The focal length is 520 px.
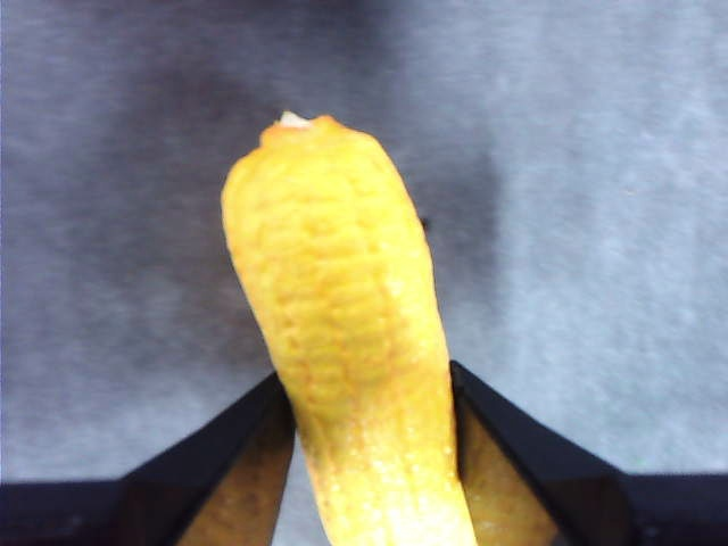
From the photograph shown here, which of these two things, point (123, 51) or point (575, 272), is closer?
point (123, 51)

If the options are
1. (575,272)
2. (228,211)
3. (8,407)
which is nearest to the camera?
(228,211)

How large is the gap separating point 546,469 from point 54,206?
0.123 meters

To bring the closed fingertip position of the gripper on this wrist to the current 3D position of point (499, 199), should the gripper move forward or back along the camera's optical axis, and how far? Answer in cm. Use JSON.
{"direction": "forward", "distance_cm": 2.2}

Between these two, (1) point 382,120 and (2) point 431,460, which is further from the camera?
(1) point 382,120

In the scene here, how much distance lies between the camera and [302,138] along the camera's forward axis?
0.106m

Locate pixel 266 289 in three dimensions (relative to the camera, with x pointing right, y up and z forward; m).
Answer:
(-0.021, -0.003, 0.104)

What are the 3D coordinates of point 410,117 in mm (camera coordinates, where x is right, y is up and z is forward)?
(10, 44, 145)

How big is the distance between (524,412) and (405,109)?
86 mm

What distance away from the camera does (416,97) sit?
14.5 cm

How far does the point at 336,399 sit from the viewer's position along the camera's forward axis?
4.22 inches

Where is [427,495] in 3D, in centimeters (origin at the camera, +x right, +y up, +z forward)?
(1.2, -4.8, 11.3)

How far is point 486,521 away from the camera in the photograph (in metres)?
0.109

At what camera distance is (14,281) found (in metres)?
0.124

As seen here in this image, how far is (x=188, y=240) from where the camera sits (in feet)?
0.437

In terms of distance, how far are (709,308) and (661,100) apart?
0.240ft

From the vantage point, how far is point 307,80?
137 mm

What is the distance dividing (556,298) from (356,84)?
0.089 meters

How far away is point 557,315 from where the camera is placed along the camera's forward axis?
0.164m

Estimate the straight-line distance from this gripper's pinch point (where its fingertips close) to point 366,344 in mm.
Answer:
31

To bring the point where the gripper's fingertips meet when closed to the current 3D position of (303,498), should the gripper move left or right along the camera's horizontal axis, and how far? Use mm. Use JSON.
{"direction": "left", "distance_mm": 20}

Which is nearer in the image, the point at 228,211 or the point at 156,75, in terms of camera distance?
the point at 228,211

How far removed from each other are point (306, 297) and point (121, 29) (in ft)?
0.269

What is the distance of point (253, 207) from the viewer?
0.332ft

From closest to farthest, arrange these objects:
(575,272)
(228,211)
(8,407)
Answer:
(228,211)
(8,407)
(575,272)

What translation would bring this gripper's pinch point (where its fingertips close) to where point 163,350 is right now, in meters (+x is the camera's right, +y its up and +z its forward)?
(-0.054, 0.007, 0.002)
